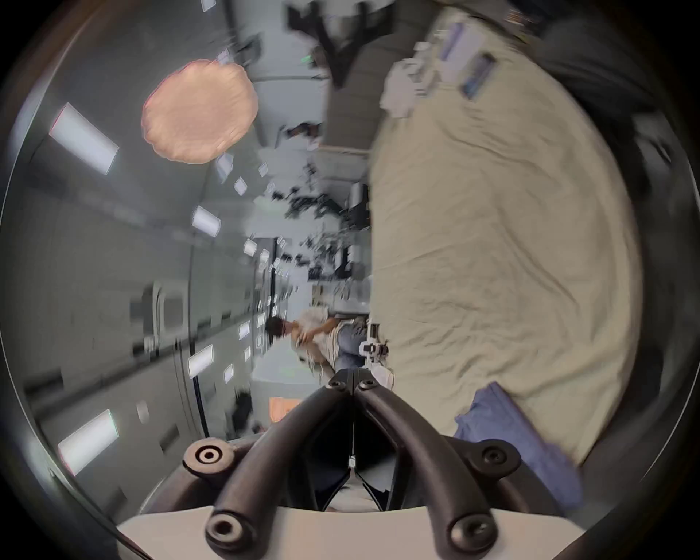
**Question:** Please identify which of the spot at pixel (465,225) and the spot at pixel (423,209) is nearest the camera.
**Answer:** the spot at pixel (465,225)

**Question:** Camera-to-spot at pixel (398,240) range?
**Answer:** approximately 83.1 cm

**Question:** Need the closer of the spot at pixel (335,100) and the spot at pixel (286,171) to the camera.
**Answer:** the spot at pixel (335,100)

**Question:** Find the depth of the spot at pixel (499,237).
**Answer:** approximately 32.3 cm

**Question:** distance from camera to the spot at pixel (391,363)?
**Answer:** approximately 80.7 cm

